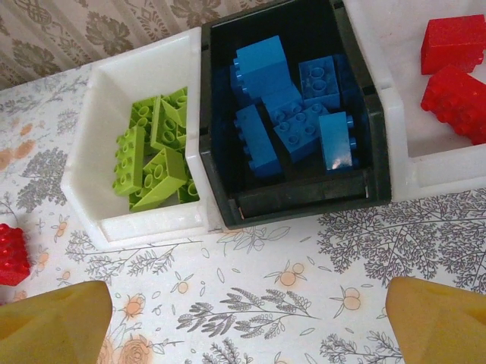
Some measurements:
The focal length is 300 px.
[request] left or right of the gripper, the red studded plastic brick near (14, 263)?
[reply] left
